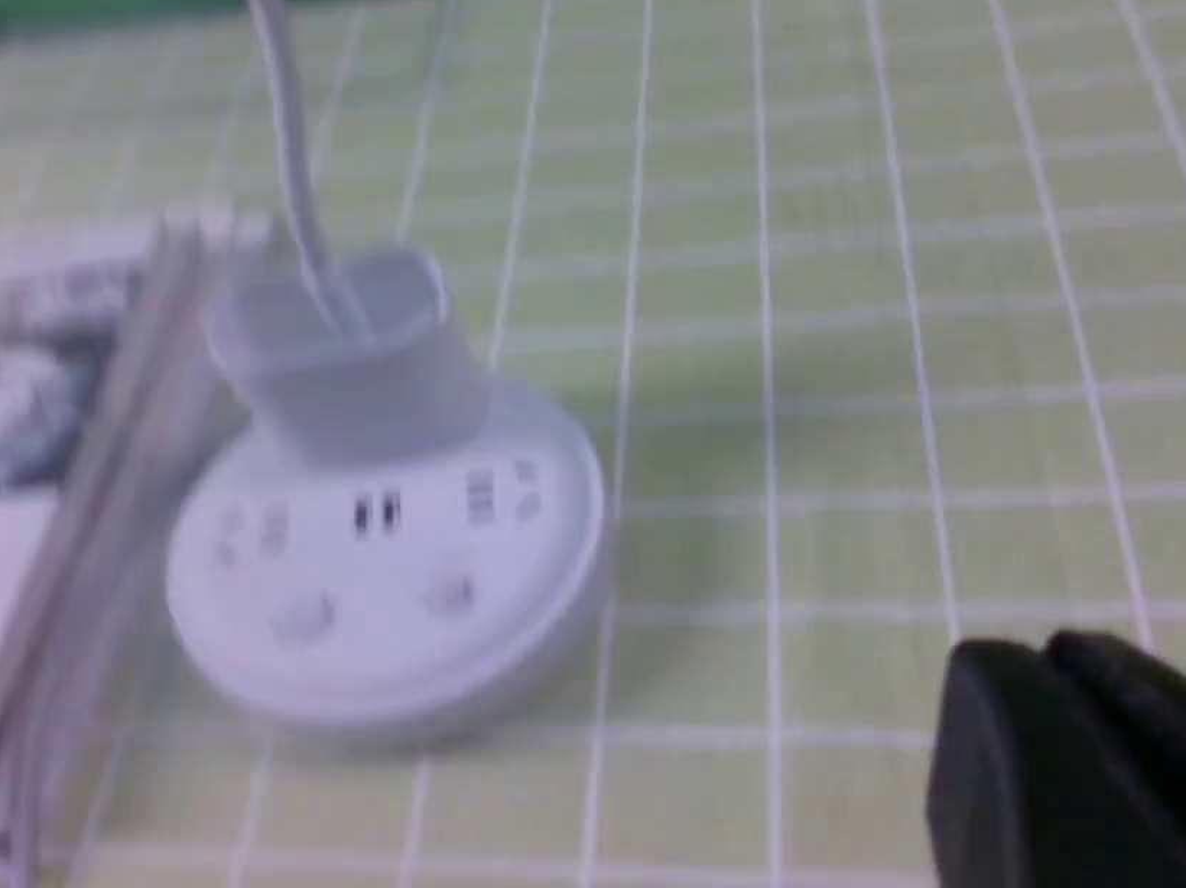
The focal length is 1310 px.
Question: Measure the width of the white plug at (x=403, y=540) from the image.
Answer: Roughly 129 millimeters.

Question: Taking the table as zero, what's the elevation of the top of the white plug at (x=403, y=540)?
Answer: Roughly 85 millimeters.

